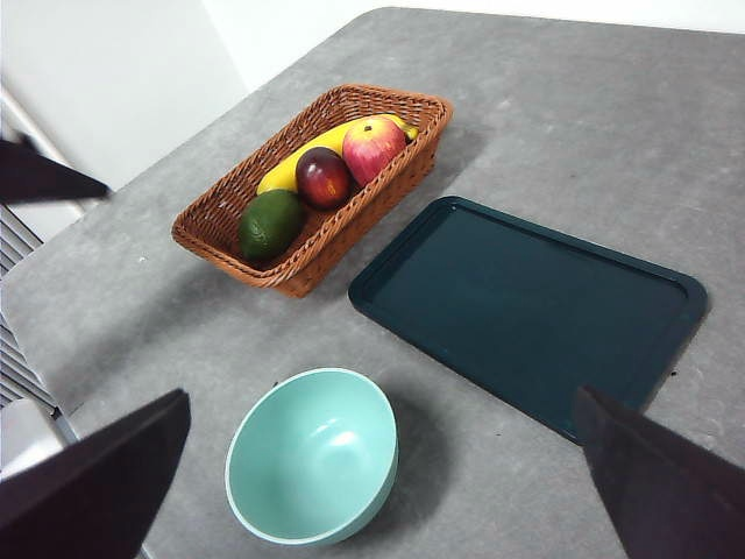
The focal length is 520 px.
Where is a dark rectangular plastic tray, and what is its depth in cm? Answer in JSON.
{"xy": [529, 310], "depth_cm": 43.3}
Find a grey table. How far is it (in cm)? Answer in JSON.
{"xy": [559, 105], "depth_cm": 61.1}
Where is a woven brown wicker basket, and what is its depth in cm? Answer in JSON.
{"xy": [384, 188], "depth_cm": 51.2}
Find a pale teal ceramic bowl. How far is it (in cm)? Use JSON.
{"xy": [313, 457], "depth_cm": 39.7}
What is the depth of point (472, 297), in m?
0.459
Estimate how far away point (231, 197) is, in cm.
58.9
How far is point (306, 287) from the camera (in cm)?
51.4
